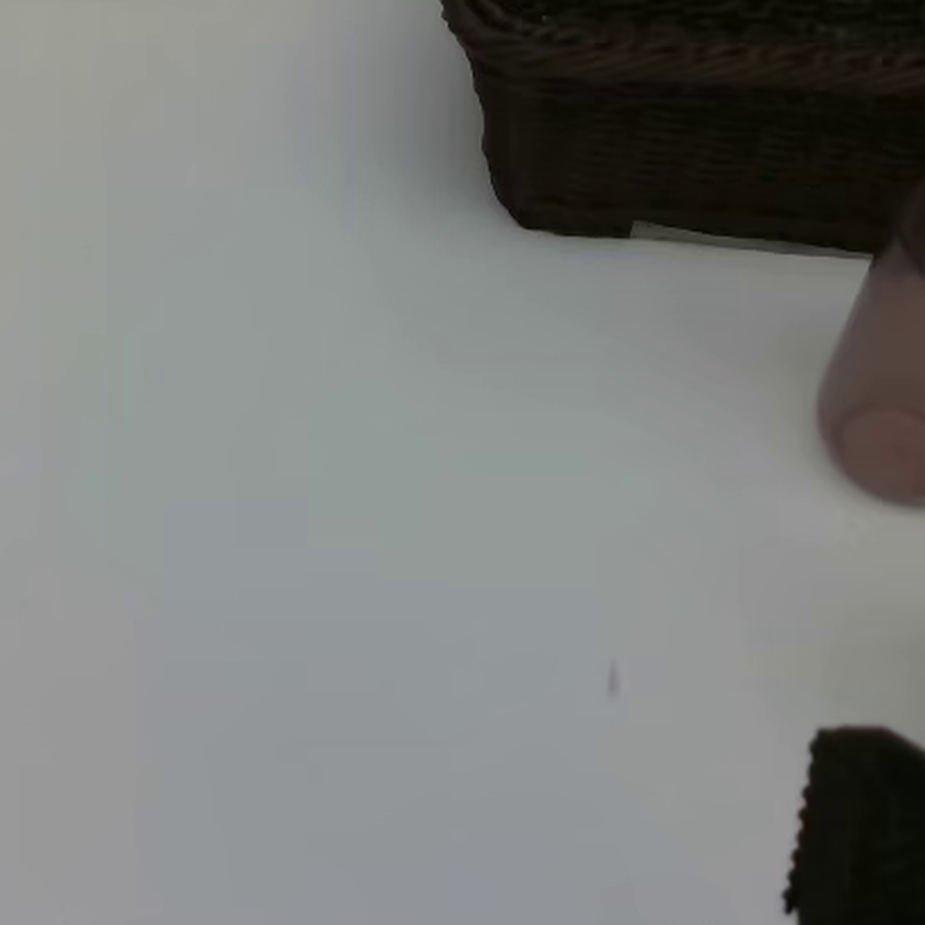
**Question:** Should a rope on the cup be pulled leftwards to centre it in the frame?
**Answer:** yes

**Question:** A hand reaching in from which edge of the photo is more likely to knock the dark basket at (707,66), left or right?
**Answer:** right

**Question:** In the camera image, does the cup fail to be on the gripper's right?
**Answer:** no

